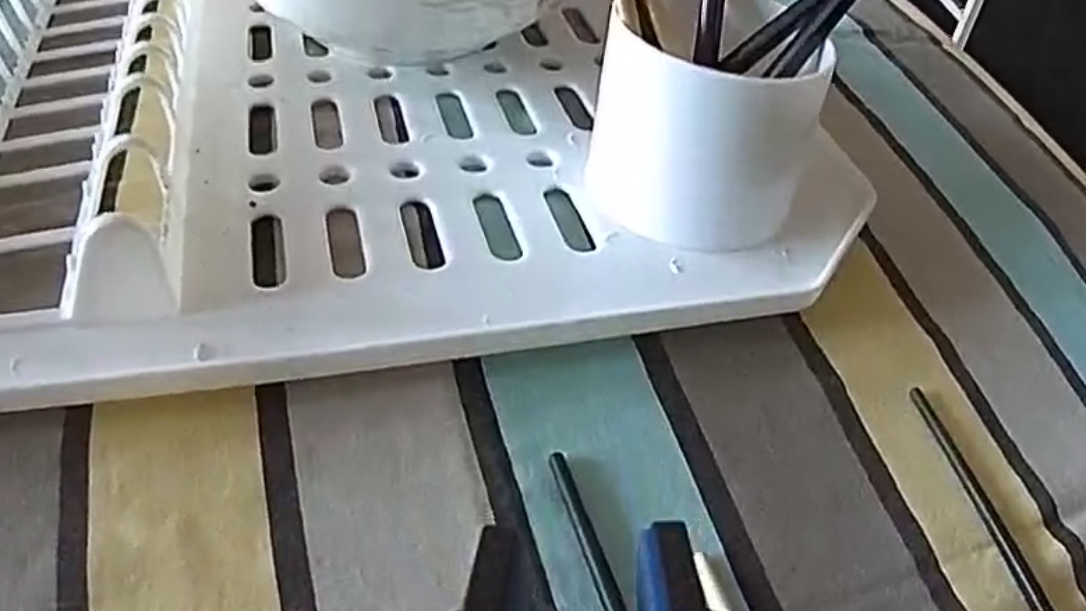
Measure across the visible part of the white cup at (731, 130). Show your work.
Physical size ≈ 6.4 cm
Opposite edges: (600, 90), (809, 154)
Apparent size = sqrt((809 - 600)^2 + (154 - 90)^2) = 219 px
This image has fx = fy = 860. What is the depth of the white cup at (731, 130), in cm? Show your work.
Distance = focal length * physical size / apparent size = 860 * 6.4 / 219 = 25.1 cm
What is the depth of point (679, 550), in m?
0.109
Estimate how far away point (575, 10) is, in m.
0.369
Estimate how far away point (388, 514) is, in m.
0.191
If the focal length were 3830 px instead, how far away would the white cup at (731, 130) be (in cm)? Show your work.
Distance = focal length * physical size / apparent size = 3830 * 6.4 / 219 = 111.9 cm
